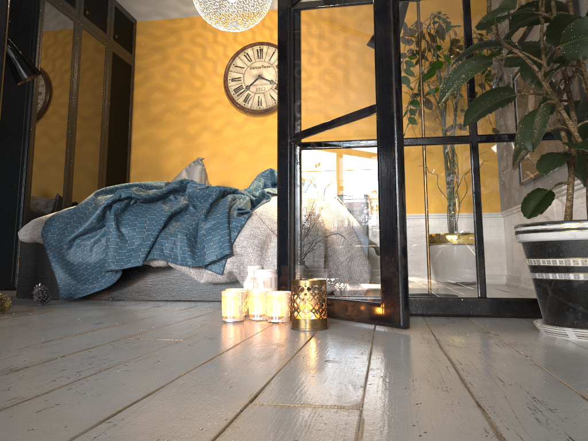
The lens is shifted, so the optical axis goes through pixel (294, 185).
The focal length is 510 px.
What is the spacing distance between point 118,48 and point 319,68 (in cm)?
357

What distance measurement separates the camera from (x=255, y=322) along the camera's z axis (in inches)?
64.0

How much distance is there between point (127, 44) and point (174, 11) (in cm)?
59

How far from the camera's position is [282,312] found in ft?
5.22

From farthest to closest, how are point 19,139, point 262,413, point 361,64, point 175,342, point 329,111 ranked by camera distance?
point 19,139
point 329,111
point 361,64
point 175,342
point 262,413

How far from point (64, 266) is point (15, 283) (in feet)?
3.82

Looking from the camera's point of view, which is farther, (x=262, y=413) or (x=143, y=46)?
(x=143, y=46)

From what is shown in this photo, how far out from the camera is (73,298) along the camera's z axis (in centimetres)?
248

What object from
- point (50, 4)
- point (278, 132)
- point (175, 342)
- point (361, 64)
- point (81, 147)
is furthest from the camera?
point (81, 147)

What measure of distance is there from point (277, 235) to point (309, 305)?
1.46ft

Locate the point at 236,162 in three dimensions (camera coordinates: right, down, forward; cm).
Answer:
(-54, -22, 482)

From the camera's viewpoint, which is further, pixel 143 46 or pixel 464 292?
pixel 143 46

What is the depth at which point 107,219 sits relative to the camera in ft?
8.36

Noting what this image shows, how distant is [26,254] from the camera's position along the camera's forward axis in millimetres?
2671

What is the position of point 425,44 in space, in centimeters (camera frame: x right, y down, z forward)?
(50, -54, 195)

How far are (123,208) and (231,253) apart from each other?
0.67m

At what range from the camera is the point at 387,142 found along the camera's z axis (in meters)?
1.49

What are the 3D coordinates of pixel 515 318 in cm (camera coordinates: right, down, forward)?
(77, 46, 176)

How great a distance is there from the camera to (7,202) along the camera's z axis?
3533 mm

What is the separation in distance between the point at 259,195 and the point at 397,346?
5.61ft

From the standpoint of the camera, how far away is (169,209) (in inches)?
101

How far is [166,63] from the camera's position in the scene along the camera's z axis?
5098 millimetres
